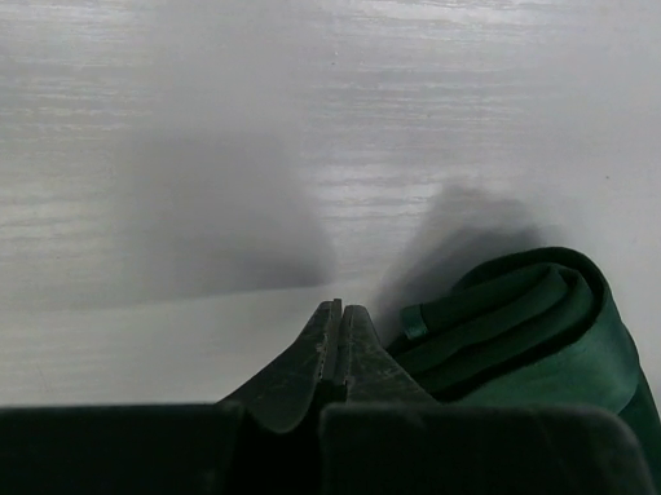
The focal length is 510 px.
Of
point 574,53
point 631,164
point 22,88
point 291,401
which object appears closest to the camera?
point 291,401

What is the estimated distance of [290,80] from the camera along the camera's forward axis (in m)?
0.13

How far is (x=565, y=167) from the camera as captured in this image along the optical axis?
16.2 cm

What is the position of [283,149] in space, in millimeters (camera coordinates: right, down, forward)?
(-12, -27, 139)

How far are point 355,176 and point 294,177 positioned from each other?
0.02 metres

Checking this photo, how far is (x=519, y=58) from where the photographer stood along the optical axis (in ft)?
0.46

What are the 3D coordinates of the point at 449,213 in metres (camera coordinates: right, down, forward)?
(0.038, -0.011, 0.161)

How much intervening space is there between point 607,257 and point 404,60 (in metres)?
0.11

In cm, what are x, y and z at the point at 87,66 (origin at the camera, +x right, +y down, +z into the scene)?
(-5.6, -4.1, 12.0)

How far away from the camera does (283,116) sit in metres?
0.14

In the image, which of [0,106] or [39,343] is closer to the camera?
[0,106]

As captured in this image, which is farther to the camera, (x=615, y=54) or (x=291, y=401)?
(x=615, y=54)

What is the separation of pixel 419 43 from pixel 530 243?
0.08 m

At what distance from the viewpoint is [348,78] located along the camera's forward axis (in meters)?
0.13

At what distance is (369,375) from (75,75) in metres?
0.10

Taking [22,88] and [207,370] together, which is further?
[207,370]

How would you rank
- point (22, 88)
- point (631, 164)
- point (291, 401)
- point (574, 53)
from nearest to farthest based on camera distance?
point (291, 401) < point (22, 88) < point (574, 53) < point (631, 164)

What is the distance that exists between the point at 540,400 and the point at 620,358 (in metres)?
0.03

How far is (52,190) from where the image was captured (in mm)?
131

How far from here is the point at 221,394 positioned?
0.18 meters

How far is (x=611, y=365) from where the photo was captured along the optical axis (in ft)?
0.52

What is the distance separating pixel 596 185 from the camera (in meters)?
0.17
